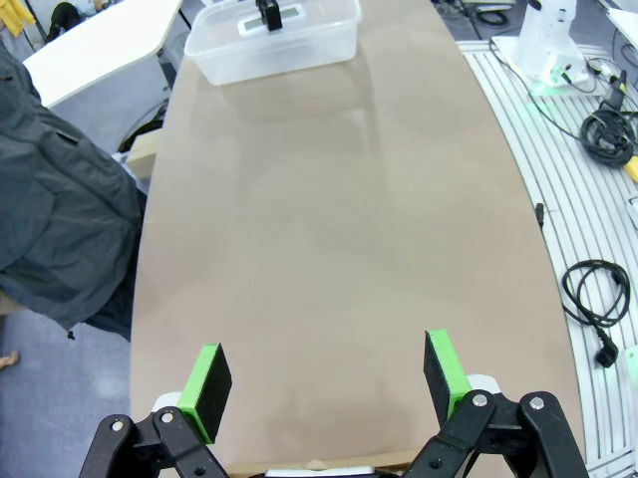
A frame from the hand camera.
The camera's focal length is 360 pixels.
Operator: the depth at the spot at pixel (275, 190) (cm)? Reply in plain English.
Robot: I'd say 53.2 centimetres.
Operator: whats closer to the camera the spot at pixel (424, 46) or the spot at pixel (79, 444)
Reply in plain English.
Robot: That's the spot at pixel (424, 46).
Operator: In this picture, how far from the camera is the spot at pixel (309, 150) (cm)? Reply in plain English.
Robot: Around 55.3 centimetres.
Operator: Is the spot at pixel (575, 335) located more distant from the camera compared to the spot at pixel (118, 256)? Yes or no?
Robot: No
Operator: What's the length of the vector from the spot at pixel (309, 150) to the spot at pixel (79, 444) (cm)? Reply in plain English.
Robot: Approximately 172.8 centimetres.
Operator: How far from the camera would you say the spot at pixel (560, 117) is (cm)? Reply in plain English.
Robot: Its depth is about 67.3 centimetres.
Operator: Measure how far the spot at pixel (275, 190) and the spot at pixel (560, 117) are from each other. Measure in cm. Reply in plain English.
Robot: My estimate is 67.1 centimetres.
